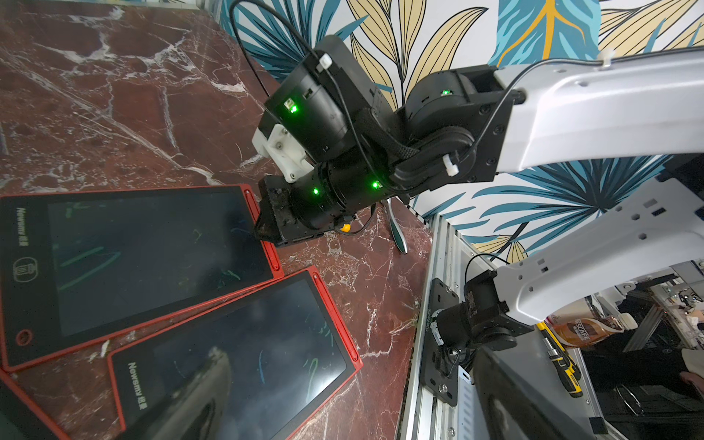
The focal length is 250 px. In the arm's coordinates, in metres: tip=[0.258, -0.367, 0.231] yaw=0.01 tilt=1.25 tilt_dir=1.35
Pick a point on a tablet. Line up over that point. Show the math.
Tablet: at (111, 260)
Spot straight below the gripper: (224, 409)
Gap right in the picture ≈ -0.138 m
Gap up in the picture ≈ 0.102 m
Picture right, in the arm's axes = (cos(yaw), sin(yaw)) = (cos(0.01), sin(0.01)) = (1.000, 0.010)
Picture up, in the arm's axes = (-sin(yaw), cos(yaw)) = (-0.010, 1.000)
Move = gap right × picture right + gap up × picture up = -0.138 × (1.000, 0.010) + 0.102 × (-0.010, 1.000) = (-0.139, 0.101) m
Target = tip + move = (0.258, -0.367) + (-0.139, 0.101) = (0.119, -0.266) m
Distance to move = √((-0.139)² + 0.101²) = 0.172 m
Lined up already (within 0.02 m)? 0.172 ≥ 0.02, so no
